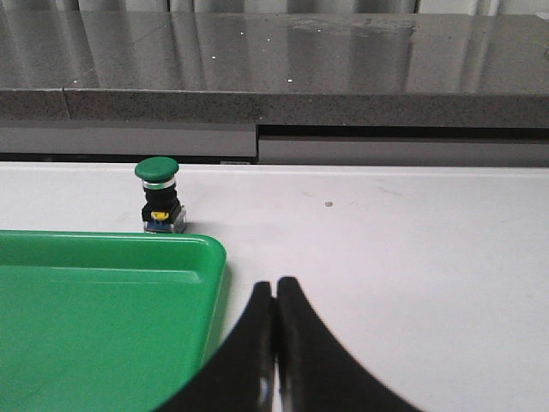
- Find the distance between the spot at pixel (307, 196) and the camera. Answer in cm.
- 48.0cm
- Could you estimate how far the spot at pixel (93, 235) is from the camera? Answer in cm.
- 37.0cm
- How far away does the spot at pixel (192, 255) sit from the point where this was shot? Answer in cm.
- 36.7cm
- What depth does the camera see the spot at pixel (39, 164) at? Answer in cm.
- 55.0cm
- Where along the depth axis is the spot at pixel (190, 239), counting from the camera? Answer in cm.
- 36.7cm
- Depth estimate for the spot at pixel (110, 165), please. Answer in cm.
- 54.7cm
